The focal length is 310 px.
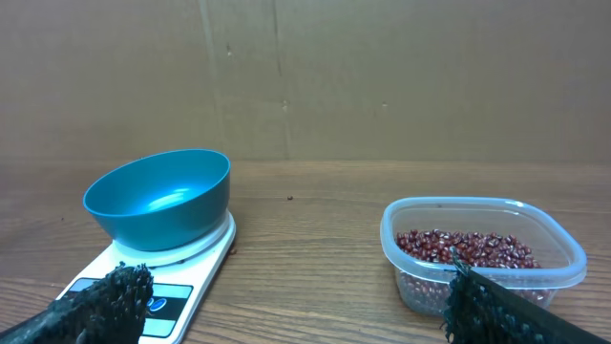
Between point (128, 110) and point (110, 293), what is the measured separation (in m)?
0.704

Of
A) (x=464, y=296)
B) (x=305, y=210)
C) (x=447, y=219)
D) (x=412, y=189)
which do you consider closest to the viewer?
(x=464, y=296)

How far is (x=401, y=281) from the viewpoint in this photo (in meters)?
0.282

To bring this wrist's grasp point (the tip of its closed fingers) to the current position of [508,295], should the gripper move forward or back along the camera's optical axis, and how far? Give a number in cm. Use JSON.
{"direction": "back", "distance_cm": 2.1}

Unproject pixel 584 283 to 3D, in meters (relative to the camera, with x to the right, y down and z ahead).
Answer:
(0.281, 0.112, 0.306)

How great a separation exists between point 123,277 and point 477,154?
2.020 ft

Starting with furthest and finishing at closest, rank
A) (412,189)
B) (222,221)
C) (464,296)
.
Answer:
(412,189) → (222,221) → (464,296)

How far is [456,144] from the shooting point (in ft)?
1.871

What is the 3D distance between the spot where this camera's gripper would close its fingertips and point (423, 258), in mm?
235

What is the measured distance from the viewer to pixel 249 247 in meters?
0.400

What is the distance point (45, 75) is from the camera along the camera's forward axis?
26.65 inches

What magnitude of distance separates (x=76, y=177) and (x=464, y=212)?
734mm

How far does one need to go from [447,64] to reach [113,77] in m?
0.656

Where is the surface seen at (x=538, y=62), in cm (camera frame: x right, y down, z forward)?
(37.7, -17.3, 49.1)

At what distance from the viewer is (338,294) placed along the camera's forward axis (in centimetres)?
31.9

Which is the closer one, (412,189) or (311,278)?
(311,278)

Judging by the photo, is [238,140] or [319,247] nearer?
[319,247]

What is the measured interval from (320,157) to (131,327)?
56.0 centimetres

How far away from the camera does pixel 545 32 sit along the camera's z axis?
0.473 meters

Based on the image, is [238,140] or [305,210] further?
[238,140]

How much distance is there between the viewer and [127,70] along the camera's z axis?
635 mm

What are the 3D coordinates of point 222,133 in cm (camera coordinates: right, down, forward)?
(-16.9, -7.8, 65.4)

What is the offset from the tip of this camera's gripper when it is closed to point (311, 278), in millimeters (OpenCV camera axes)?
(10, 85, 248)

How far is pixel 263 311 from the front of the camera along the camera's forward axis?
30.8 centimetres

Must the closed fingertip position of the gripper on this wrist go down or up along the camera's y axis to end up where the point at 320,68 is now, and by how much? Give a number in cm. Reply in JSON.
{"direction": "up", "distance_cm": 22.0}

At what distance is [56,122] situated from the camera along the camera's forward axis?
0.724m

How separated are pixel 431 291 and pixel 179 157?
36.1cm
